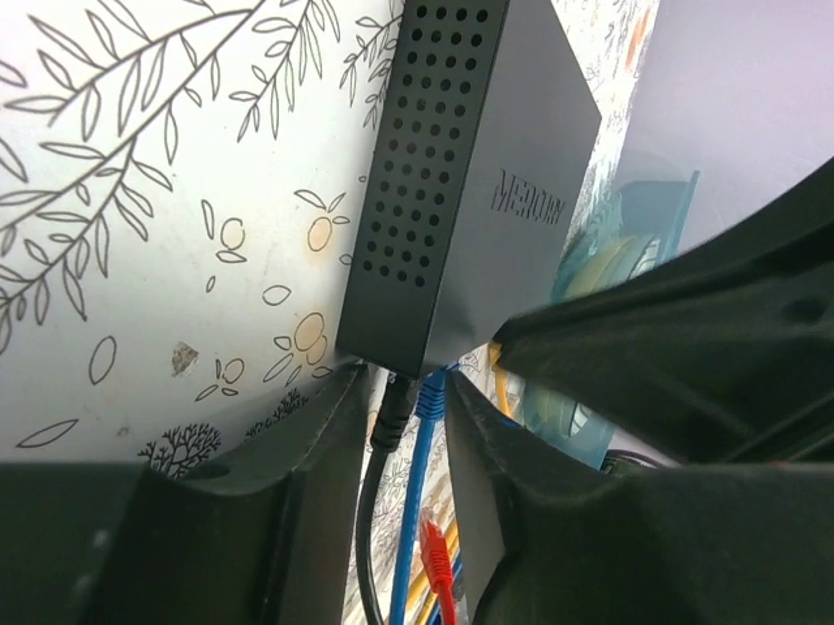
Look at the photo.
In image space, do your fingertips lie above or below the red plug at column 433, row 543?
above

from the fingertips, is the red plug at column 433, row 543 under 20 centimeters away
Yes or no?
yes

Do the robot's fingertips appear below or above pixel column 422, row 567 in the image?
above

